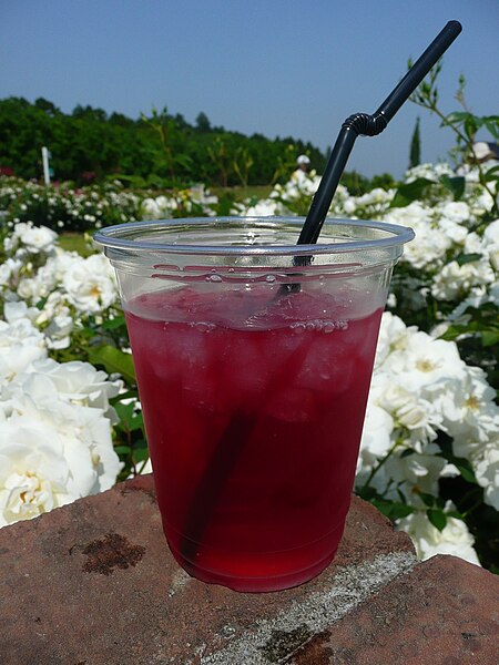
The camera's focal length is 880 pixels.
From the viewpoint of this photo, the cup rim is 10 in away.
The actual distance between the bent straw at x=308, y=234 and the cup rim at x=251, y=249 is close to 1 in.
Along the camera's viewing axis, the bent straw at x=308, y=234 is 10 in out.
From where the picture was taken, the surface at x=357, y=316 is about 10 in away.
Seen from the camera, the plastic cup at x=252, y=384 lies at a depth of 10 in.
The camera sees the surface at x=145, y=293 at a depth of 11 in.
A straight line from the surface at x=433, y=400 to the plastic cup at x=252, y=384 would be 6 in long.
